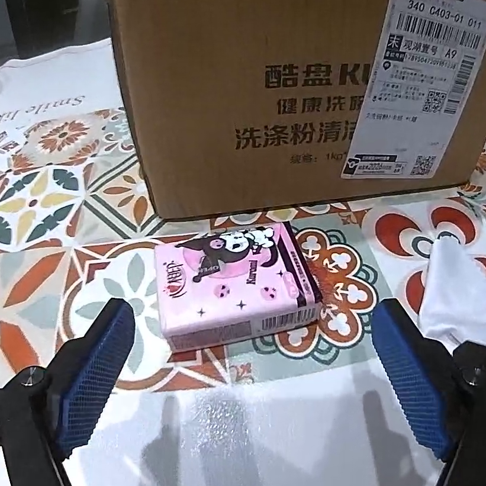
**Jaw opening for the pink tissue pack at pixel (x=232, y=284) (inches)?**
2.7 in

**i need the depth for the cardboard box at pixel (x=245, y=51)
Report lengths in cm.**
15.4 cm

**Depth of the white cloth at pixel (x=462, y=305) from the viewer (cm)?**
16.8 cm

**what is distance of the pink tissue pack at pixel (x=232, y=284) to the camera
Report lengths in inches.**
6.1 in

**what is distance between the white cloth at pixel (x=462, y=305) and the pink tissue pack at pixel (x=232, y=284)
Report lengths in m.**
0.124 m

